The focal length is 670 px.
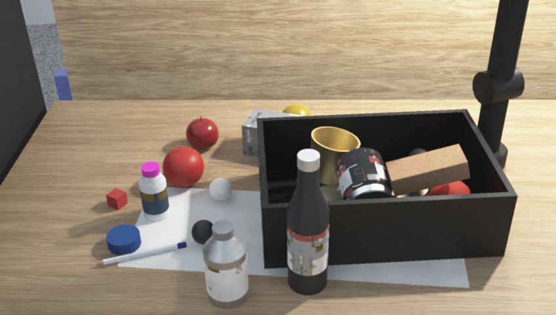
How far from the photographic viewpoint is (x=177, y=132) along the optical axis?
1385 mm

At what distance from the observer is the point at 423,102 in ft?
4.819

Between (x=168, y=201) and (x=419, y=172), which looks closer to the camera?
(x=419, y=172)

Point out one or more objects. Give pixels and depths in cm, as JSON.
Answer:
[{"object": "ball", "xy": [220, 189], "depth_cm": 116.3}, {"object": "cup", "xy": [330, 155], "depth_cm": 111.5}, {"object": "bottle", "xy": [225, 267], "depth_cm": 92.7}]

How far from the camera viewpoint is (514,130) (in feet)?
4.484

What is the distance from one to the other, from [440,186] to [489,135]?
19.1cm

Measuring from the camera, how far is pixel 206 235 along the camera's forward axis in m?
1.068

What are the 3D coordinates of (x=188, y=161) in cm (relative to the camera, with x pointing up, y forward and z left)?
(-0.8, 118.4, 15.9)

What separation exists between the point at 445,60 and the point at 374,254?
69.9 cm

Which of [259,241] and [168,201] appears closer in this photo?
[259,241]

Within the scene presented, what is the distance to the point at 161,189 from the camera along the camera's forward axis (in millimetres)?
1113

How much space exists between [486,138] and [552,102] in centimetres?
33.8

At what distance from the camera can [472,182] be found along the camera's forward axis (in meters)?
1.160

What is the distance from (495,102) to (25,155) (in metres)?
0.899

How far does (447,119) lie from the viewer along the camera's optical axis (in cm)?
120.2

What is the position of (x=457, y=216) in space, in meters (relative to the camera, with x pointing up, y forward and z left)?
(-0.088, 1.003, -0.271)

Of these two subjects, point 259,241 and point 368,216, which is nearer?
point 368,216

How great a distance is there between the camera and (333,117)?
1.186 metres
